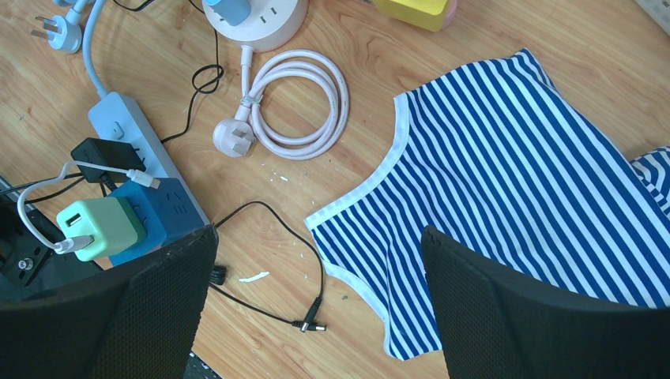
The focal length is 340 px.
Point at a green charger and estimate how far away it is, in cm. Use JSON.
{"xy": [98, 227], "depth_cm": 23.4}
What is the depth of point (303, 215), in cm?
34.2
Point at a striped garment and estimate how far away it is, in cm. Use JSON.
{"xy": [514, 181], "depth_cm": 28.6}
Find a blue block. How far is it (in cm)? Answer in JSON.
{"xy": [161, 217], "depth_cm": 27.9}
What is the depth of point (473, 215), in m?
0.296
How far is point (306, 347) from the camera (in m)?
0.342
